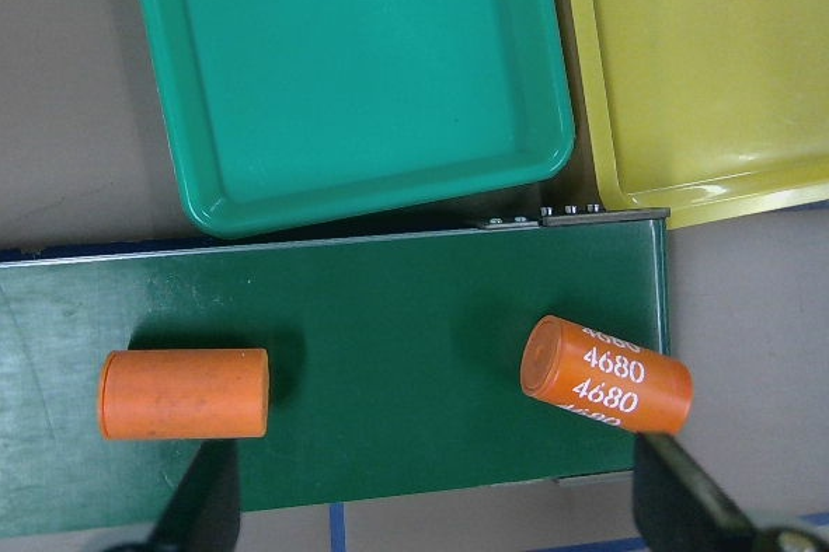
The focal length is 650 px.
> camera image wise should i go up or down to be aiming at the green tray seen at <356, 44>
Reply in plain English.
Up from the camera's view.
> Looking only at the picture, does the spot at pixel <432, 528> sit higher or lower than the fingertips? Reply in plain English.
In the picture, the spot at pixel <432, 528> appears lower than the fingertips.
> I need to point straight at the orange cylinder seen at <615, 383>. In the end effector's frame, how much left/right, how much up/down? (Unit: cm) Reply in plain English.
It's 10.9 centimetres right and 5.0 centimetres down in the gripper's frame.
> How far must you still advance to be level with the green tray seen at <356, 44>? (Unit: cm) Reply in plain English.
28.1 centimetres forward.
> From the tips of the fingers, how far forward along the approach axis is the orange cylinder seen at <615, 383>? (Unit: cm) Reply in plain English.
Estimated 17.7 centimetres.
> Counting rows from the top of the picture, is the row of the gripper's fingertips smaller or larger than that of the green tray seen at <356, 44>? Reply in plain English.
The row number is larger for the gripper's fingertips.
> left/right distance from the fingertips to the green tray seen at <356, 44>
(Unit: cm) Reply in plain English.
3.0 centimetres left or so.
